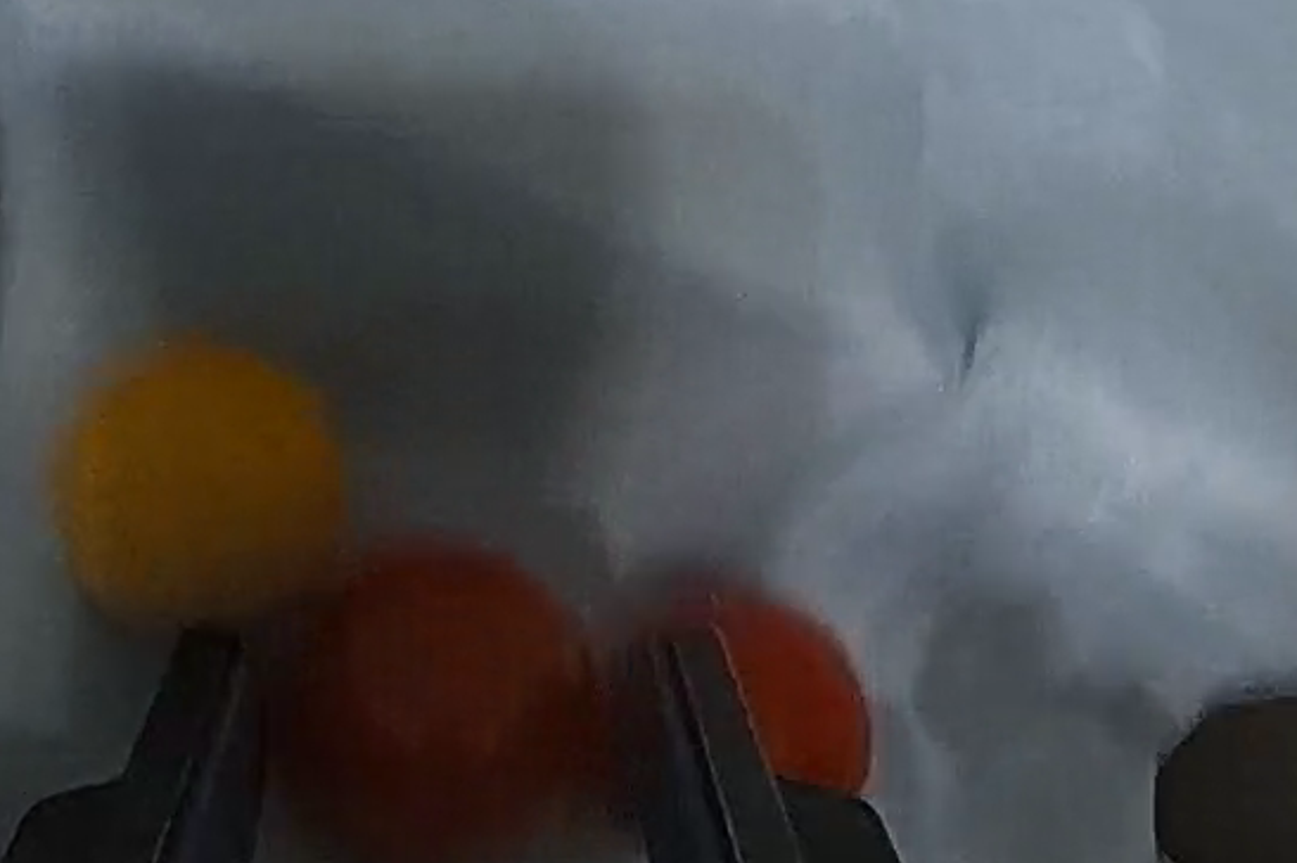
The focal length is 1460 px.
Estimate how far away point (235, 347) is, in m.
0.13
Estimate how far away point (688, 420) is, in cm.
13.8
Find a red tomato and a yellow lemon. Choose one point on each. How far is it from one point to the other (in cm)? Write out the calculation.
Red tomato: pixel (435, 729), depth ~ 11.7 cm
Yellow lemon: pixel (197, 484), depth ~ 11.9 cm
Gap across the image ~ 2.8 cm
Depth gap = 11.9 - 11.7 = 0.2 cm
Straight-line distance = sqrt(gap across the image**2 + depth gap**2) = sqrt(2.8**2 + 0.2**2) = 2.8 cm
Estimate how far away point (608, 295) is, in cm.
13.3
